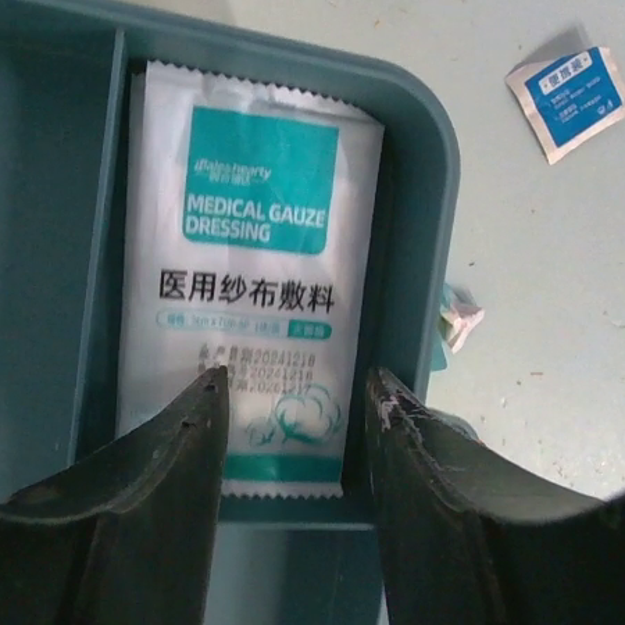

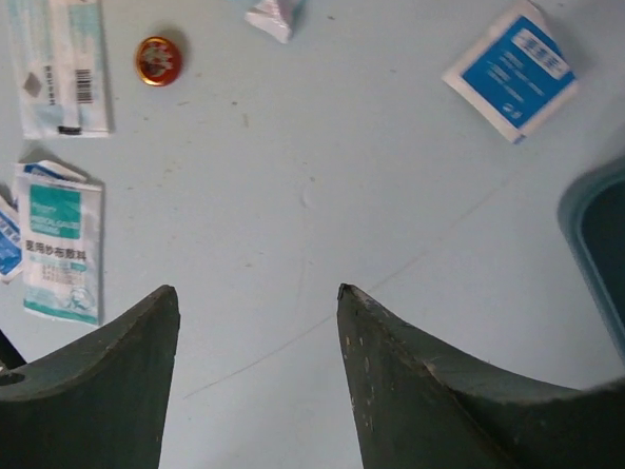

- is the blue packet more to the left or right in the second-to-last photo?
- Right
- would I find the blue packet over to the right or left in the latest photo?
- Right
